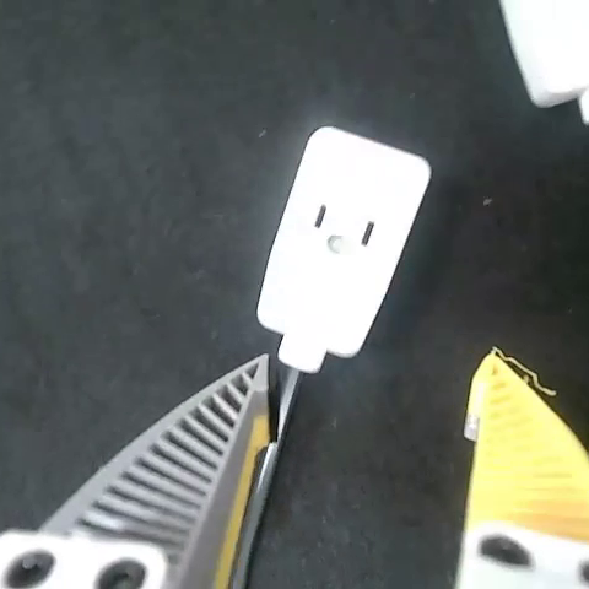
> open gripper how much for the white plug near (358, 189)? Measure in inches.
1.1 in
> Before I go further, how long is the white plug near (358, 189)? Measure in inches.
2.3 in
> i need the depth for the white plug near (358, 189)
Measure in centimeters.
12.9 cm
